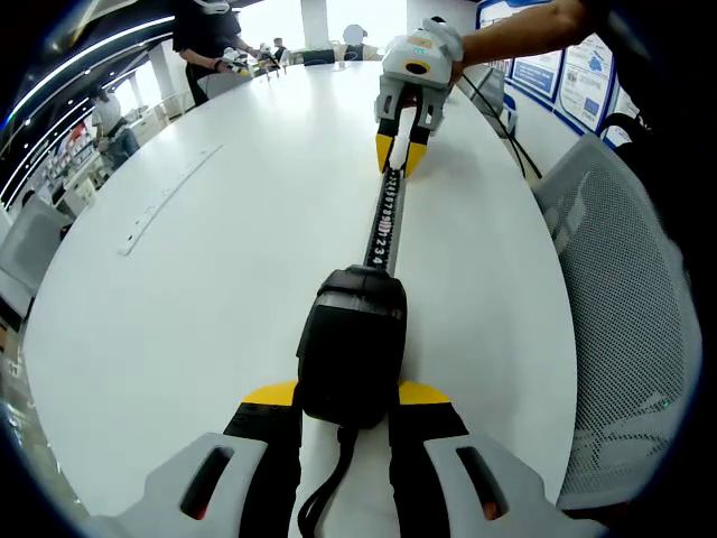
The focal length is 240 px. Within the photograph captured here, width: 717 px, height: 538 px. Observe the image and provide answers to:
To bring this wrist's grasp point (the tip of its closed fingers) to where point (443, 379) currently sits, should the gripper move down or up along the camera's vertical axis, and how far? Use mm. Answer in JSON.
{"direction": "down", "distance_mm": 23}

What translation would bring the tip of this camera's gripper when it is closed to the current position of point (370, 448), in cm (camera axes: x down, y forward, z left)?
(6.4, 1.6, -0.8)

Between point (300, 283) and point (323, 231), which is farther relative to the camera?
point (323, 231)

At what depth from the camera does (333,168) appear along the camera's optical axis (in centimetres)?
30.6

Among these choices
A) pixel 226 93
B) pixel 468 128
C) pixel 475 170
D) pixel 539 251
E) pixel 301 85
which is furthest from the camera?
pixel 226 93

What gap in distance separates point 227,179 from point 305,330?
1.074 feet

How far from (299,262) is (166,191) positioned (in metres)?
0.34

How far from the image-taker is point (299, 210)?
0.851 feet

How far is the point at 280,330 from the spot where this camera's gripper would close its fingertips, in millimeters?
94

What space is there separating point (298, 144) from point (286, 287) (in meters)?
0.28

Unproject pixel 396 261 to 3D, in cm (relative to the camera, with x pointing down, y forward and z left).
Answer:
(-1.0, 21.8, -3.9)

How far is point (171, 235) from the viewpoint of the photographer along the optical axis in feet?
0.82

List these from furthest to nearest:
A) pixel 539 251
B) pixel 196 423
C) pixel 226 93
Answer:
pixel 226 93 → pixel 539 251 → pixel 196 423

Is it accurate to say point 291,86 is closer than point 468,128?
No

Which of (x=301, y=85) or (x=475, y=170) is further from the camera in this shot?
(x=301, y=85)

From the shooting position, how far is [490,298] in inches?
7.66

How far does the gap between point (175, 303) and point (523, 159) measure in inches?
119.87

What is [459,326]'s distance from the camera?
0.18m

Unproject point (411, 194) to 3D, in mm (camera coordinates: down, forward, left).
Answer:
(-95, 273, -71)

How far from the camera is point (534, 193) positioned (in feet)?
0.96

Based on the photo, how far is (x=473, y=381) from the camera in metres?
0.16

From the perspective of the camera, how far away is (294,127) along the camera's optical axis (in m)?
0.41

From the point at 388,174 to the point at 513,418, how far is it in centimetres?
29.9

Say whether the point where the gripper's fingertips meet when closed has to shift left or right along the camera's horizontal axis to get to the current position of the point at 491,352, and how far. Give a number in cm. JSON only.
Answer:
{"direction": "right", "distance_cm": 11.2}

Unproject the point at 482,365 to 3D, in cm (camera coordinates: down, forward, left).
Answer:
(7.6, 16.3, -10.5)

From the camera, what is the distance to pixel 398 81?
0.21m

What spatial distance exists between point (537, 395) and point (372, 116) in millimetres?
552
